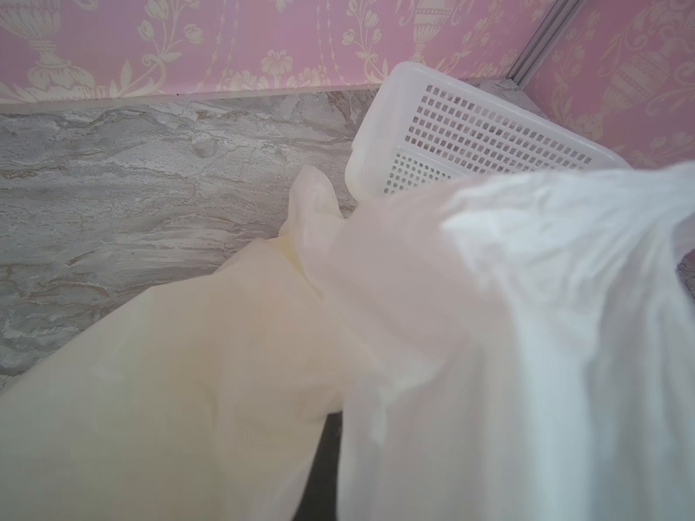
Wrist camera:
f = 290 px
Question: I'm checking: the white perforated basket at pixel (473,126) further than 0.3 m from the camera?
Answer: Yes

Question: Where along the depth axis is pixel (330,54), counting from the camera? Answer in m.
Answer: 0.487 m

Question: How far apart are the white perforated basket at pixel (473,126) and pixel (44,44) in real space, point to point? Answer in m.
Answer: 0.543 m

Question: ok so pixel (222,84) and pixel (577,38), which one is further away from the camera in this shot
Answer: Pixel (577,38)

